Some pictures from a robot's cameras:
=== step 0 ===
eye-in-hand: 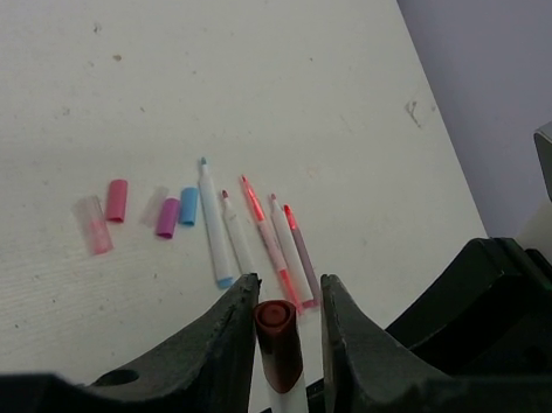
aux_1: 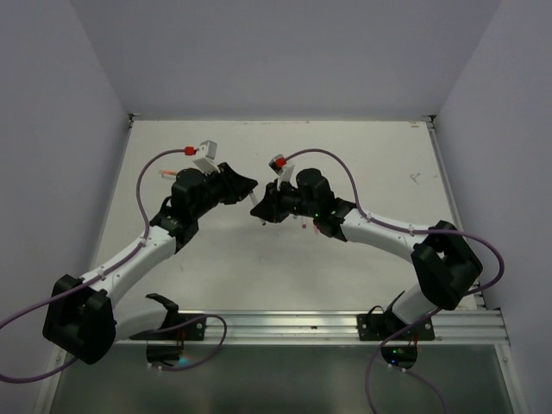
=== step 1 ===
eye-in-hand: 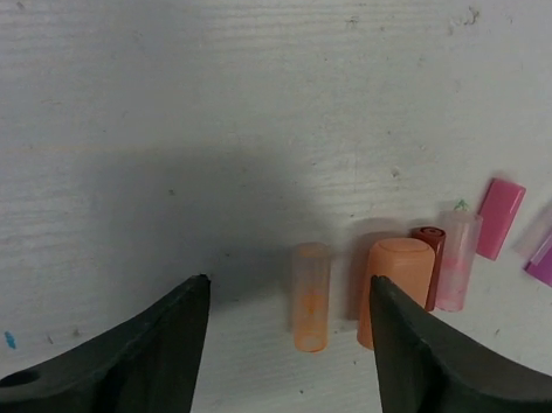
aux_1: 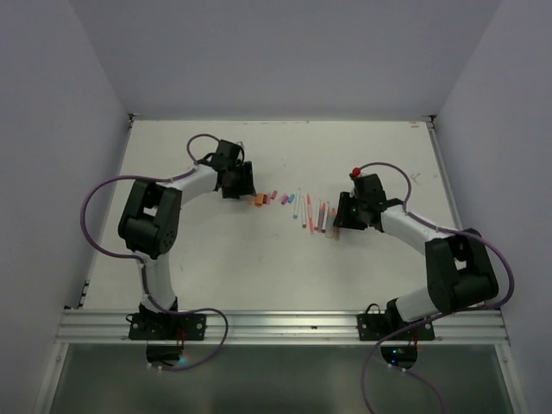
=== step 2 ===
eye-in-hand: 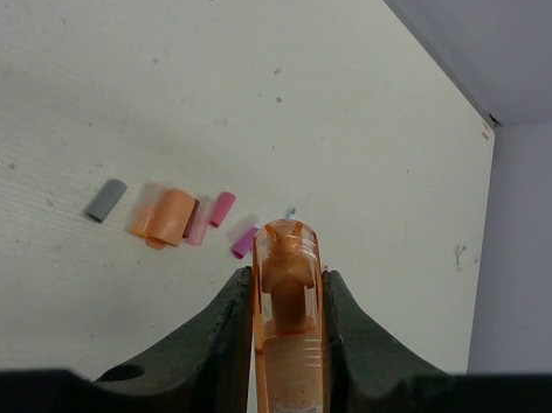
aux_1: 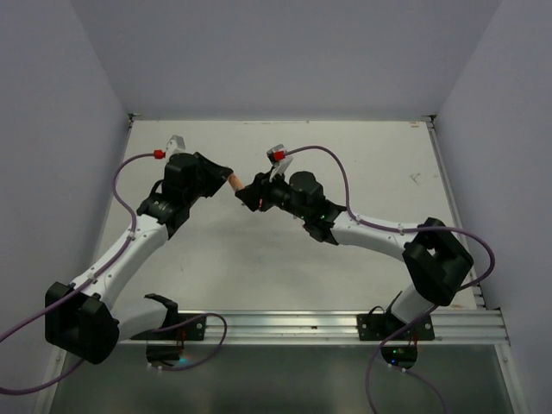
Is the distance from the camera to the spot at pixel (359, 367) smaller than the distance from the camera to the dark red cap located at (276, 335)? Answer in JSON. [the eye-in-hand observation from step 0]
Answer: {"value": true}
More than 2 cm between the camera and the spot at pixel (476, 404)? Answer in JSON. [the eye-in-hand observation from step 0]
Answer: {"value": true}
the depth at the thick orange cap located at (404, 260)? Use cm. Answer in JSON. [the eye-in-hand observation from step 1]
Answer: {"value_cm": 15.1}
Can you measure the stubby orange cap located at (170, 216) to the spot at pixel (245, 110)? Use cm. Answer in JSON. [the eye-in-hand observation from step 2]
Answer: {"value_cm": 12.7}
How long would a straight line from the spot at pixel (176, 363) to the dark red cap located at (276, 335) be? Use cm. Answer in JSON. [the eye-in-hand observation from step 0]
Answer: {"value_cm": 4.0}
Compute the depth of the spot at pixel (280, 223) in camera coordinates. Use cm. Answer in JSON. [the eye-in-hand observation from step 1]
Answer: {"value_cm": 15.4}
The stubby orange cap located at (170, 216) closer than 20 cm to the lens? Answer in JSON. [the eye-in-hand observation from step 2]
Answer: {"value": false}
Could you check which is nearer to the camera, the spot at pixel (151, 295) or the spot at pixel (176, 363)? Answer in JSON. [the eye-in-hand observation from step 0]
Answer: {"value": "spot at pixel (176, 363)"}
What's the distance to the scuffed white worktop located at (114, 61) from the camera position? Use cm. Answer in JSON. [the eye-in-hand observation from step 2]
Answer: {"value_cm": 33.0}
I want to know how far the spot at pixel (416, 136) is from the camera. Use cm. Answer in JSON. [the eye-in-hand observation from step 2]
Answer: {"value_cm": 62.3}
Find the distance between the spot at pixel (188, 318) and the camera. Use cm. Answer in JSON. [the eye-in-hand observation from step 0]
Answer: {"value_cm": 35.1}
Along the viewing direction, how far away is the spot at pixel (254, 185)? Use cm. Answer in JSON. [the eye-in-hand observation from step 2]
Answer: {"value_cm": 41.7}
